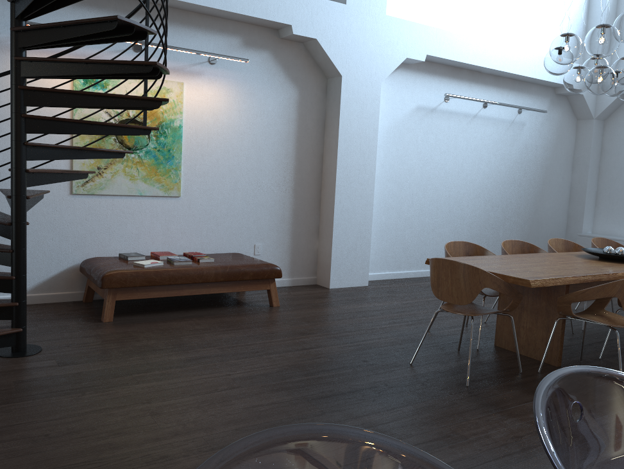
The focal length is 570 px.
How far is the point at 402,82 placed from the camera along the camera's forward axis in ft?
24.9

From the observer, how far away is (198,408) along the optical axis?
327cm

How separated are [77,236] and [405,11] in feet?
16.3

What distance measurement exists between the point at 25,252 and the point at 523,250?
4521 millimetres

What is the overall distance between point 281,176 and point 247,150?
1.78 ft

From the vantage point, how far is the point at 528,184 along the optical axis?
30.4 ft

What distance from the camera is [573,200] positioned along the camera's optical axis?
987cm

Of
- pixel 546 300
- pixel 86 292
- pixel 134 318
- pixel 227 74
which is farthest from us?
pixel 227 74

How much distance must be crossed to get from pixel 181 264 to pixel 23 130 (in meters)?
1.99

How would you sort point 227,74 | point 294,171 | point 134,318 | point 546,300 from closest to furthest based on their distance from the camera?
point 546,300 → point 134,318 → point 227,74 → point 294,171

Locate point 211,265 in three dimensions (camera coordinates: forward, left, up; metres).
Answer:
(5.52, 0.98, -0.30)

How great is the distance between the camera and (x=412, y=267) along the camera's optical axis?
26.5 ft

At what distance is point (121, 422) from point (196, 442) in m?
0.48

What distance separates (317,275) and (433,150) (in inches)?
99.2

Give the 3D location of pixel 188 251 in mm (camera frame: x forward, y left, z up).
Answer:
(6226, 1358, -186)

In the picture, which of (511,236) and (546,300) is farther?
(511,236)

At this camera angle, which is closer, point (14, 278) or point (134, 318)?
point (14, 278)

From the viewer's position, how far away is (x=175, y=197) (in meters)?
6.08

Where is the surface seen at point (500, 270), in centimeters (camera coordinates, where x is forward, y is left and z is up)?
(414, -137, -26)

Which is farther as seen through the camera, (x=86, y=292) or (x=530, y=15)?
(x=530, y=15)

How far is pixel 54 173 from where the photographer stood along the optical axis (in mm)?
4286

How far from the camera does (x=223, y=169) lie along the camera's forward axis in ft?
20.8

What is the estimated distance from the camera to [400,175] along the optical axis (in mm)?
7767
